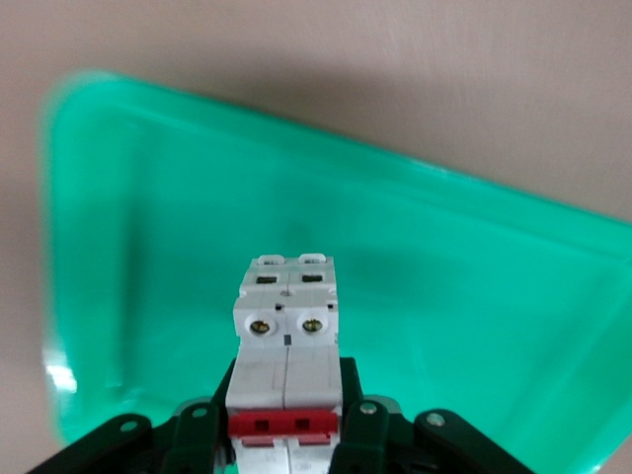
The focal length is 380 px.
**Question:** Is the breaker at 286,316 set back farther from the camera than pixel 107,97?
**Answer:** no

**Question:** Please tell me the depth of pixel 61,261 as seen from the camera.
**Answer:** about 204 millimetres

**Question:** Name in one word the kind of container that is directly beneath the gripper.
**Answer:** Tray

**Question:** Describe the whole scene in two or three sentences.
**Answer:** A black two-fingered gripper holds a white circuit breaker with a red switch bar and two visible screw terminals. Below it is a shiny green plastic tray with rounded corners and nothing visible inside. The tray rests on a plain beige-brown surface.

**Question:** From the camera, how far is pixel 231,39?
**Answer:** about 178 millimetres

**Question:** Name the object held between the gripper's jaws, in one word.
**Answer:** Breaker

